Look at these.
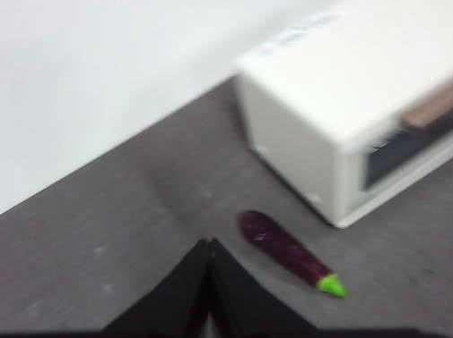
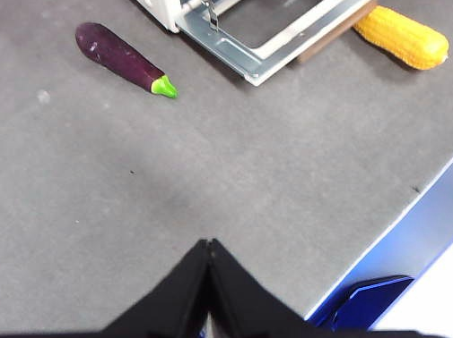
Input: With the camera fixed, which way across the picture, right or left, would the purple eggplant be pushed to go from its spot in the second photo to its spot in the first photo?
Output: Right.
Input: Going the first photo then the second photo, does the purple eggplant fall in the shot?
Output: No.
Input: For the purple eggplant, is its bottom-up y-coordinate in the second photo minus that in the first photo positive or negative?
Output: Positive.
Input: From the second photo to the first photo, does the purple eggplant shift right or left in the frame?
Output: Right.
